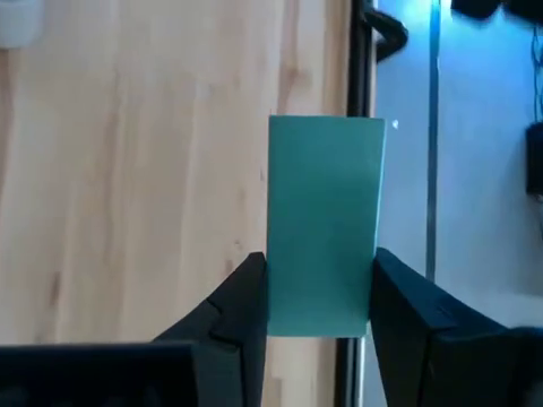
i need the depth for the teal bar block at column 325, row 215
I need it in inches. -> 3.7in or so.
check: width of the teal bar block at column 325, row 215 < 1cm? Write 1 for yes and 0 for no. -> 0
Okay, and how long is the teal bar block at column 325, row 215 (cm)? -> I'd guess 5.8cm.
